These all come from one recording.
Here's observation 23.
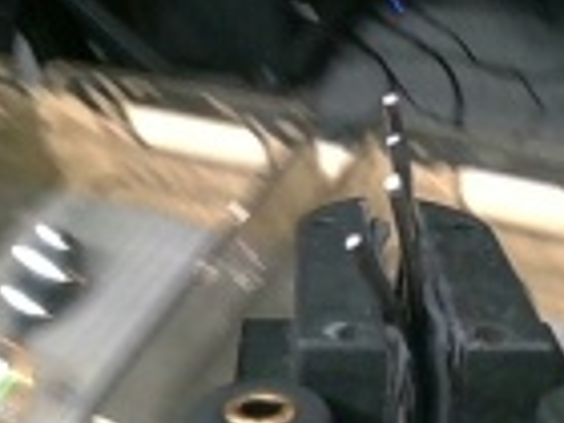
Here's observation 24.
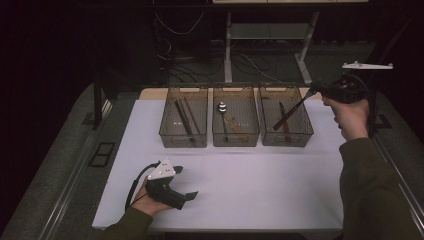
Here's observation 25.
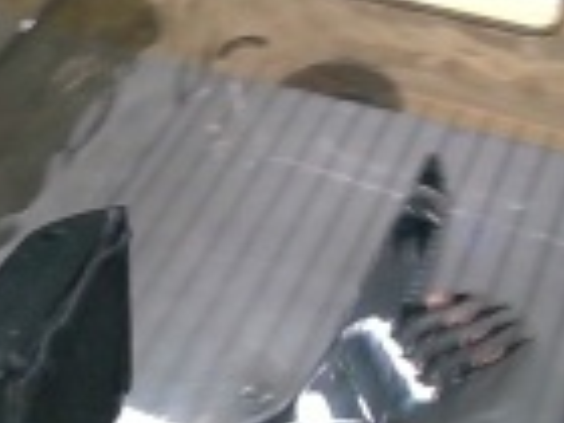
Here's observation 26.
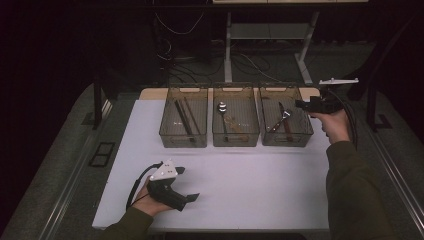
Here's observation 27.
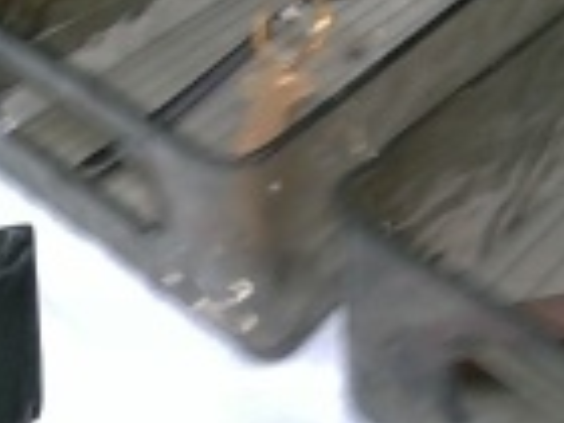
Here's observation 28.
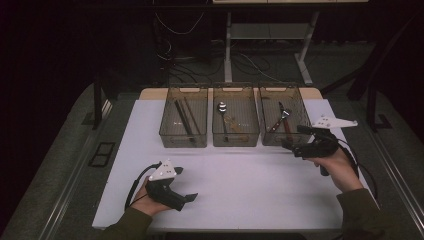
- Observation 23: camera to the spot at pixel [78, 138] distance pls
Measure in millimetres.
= 470
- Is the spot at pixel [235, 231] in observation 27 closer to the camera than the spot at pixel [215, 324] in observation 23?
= Yes
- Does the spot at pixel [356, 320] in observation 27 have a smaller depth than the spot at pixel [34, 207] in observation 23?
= Yes
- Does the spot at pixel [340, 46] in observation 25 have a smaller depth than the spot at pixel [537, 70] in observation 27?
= No
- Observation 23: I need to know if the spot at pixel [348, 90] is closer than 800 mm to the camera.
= No
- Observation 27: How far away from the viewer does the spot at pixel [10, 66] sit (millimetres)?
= 247
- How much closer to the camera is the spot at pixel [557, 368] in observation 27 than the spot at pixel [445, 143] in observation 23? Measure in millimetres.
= 201
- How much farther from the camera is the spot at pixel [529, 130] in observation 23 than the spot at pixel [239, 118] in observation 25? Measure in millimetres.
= 1159
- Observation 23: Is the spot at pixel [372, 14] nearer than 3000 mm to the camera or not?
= Yes
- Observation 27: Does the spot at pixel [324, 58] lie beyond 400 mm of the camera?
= No
